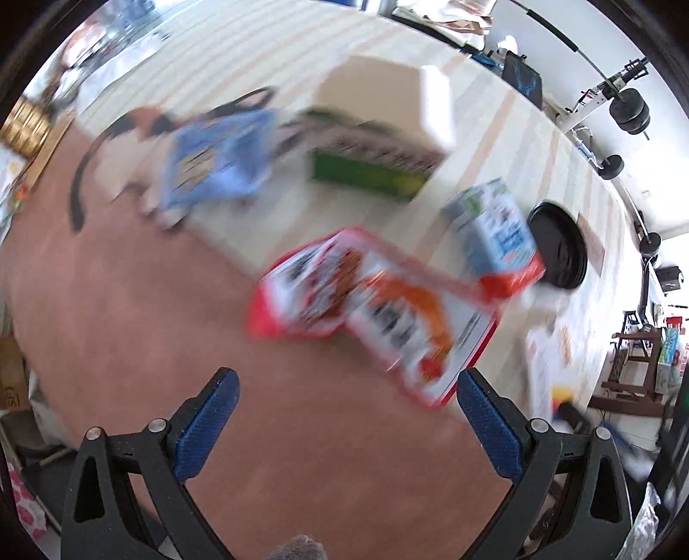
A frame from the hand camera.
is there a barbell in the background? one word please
yes
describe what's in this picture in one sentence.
an open two-fingered gripper with blue pads hovers over a reddish-brown surface and a striped cloth, with a red and white packet, a blue packet, a box and a round black object in front of it, and a barbell off in the background.
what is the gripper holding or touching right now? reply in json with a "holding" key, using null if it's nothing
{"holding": null}
Guess how far the tan cardboard box at pixel (x=379, y=90) is from the lens. [cm] Reply in plain English.
The distance between the lens and the tan cardboard box at pixel (x=379, y=90) is 11.2 centimetres.
